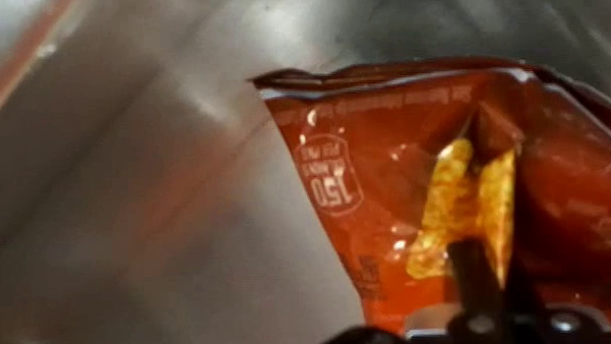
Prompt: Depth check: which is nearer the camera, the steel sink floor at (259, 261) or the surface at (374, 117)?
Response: the surface at (374, 117)

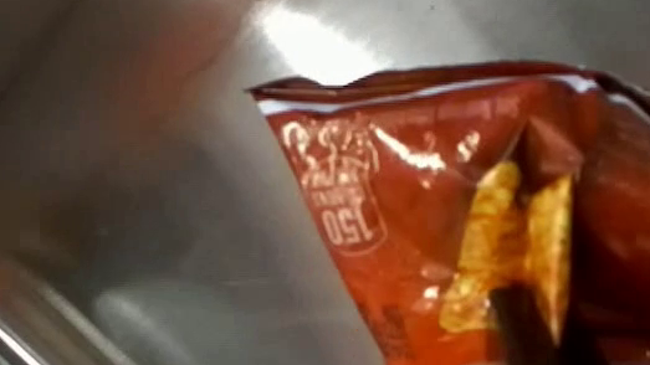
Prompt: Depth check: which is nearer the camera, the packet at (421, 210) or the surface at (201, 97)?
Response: the packet at (421, 210)

